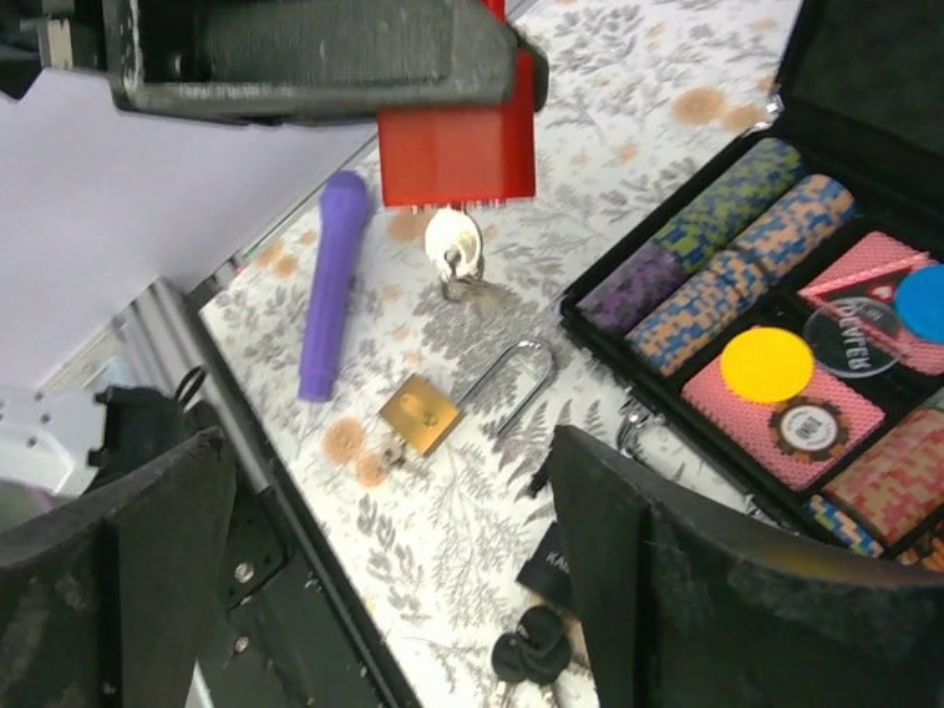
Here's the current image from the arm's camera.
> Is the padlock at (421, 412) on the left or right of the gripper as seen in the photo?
Right, I think.
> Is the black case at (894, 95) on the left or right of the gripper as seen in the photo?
Right, I think.
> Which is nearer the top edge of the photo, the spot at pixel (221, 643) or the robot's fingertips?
The robot's fingertips are nearer the top of the photo than the spot at pixel (221, 643).
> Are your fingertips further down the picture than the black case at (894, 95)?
Yes.
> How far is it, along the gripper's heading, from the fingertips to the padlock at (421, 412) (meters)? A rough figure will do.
Around 0.21 meters forward.
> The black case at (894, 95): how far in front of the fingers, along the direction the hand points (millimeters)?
Estimated 292 millimeters.
